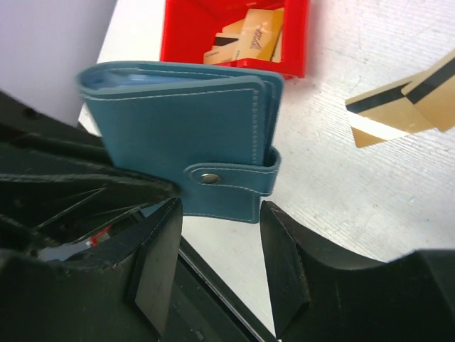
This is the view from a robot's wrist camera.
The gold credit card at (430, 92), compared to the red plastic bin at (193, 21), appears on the right side in the image.
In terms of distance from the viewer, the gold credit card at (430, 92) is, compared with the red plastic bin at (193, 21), closer.
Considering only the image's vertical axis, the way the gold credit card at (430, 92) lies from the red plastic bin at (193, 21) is down.
